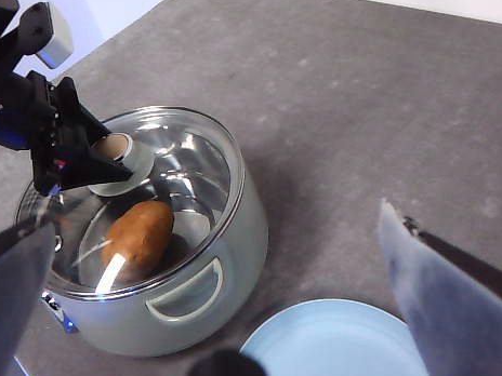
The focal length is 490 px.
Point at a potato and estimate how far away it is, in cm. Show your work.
Position in the image: (140, 235)
Endpoints: (118, 278), (156, 201)
Apparent size = √((156 − 118)² + (278 − 201)²) = 86 px
Physical size ≈ 8.5 cm
Depth = focal length × physical size ÷ apparent size = 490 × 8.5 ÷ 86 = 48.4 cm
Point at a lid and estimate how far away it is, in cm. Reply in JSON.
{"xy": [195, 175], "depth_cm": 58.3}
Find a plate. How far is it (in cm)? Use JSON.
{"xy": [322, 345], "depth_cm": 46.6}
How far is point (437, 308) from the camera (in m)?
0.104
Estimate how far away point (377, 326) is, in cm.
45.6
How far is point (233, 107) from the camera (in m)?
0.755
